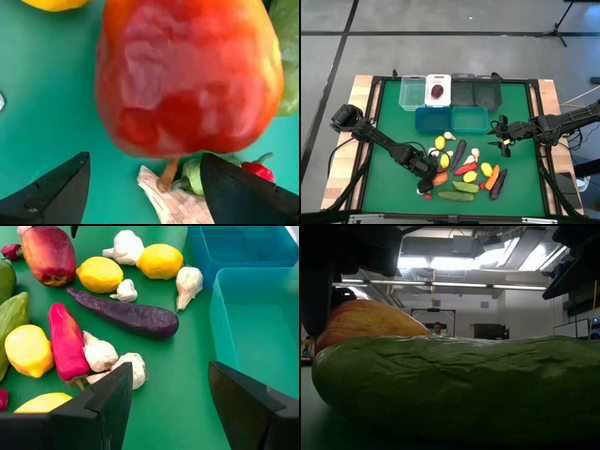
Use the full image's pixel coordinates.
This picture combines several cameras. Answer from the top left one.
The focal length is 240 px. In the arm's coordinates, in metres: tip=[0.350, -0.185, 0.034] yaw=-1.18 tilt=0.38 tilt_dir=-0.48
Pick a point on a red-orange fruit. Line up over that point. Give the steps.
Red-orange fruit: at (188, 66)
Spot straight below the gripper: (112, 146)
Gap right in the picture ≈ 0.006 m
Gap up in the picture ≈ 0.040 m
Picture right, in the arm's axes = (cos(yaw), sin(yaw)) = (cos(-1.18), sin(-1.18)) = (0.381, -0.925)
Picture up, in the arm's axes = (-sin(yaw), cos(yaw)) = (0.925, 0.381)
Move = gap right × picture right + gap up × picture up = 0.006 × (0.381, -0.925) + 0.040 × (0.925, 0.381) = (0.039, 0.010) m
Target = tip + move = (0.350, -0.185) + (0.039, 0.010) = (0.389, -0.175) m
Distance to move = √(0.039² + 0.010²) = 0.040 m
Lined up before the move (within 0.02 m)? 0.040 ≥ 0.02, so no
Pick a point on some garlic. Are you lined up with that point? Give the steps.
Garlic: at (178, 204)
Spot straight below the gripper: (112, 146)
Gap right in the picture ≈ 0.034 m
Gap up in the picture ≈ -0.032 m
Picture right, in the arm's axes = (cos(yaw), sin(yaw)) = (cos(-1.18), sin(-1.18)) = (0.381, -0.925)
Picture up, in the arm's axes = (-sin(yaw), cos(yaw)) = (0.925, 0.381)
Move = gap right × picture right + gap up × picture up = 0.034 × (0.381, -0.925) + (-0.032) × (0.925, 0.381) = (-0.017, -0.044) m
Target = tip + move = (0.350, -0.185) + (-0.017, -0.044) = (0.333, -0.229) m
Distance to move = √((-0.017)² + (-0.044)²) = 0.047 m
Lined up (within 0.02 m)? 0.047 ≥ 0.02, so no
